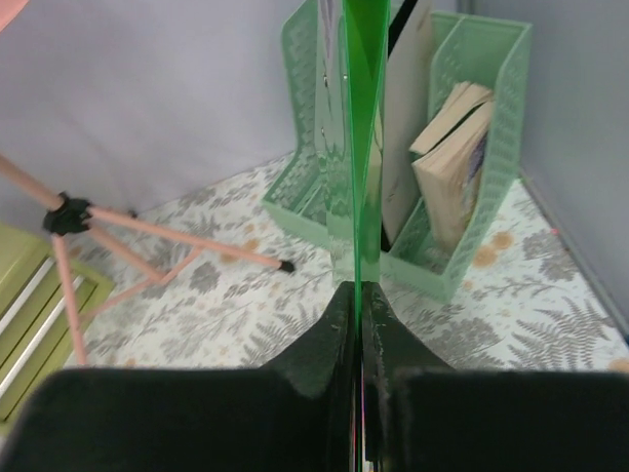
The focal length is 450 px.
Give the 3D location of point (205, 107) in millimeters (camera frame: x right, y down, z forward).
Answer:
(-180, -217, 770)

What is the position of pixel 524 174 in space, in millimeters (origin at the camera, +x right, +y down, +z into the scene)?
(344, -100, 692)

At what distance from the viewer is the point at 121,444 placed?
0.03 m

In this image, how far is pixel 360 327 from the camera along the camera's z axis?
0.10 meters

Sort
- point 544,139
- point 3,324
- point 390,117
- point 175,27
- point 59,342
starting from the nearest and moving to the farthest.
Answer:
point 390,117 < point 544,139 < point 175,27 < point 3,324 < point 59,342

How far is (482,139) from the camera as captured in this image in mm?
511

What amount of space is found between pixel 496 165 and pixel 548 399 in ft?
1.97

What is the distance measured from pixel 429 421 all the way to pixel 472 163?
0.53 metres

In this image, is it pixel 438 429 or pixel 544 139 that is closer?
pixel 438 429

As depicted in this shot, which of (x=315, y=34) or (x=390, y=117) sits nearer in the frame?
(x=390, y=117)

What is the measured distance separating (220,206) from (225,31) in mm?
322

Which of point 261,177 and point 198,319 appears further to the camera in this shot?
point 261,177

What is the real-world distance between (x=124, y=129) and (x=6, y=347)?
0.38 m

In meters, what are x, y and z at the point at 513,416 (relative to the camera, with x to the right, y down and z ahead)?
(0.014, 0.013, 0.031)

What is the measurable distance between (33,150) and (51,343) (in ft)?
1.03

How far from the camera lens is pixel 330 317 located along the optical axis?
10.7cm

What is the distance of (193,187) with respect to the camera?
91.0 cm

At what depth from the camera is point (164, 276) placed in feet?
2.53

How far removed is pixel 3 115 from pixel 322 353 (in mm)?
796

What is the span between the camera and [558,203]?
0.64m

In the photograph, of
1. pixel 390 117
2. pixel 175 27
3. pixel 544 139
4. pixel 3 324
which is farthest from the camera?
pixel 3 324

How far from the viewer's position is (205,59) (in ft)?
2.30

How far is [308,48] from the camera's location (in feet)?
2.22
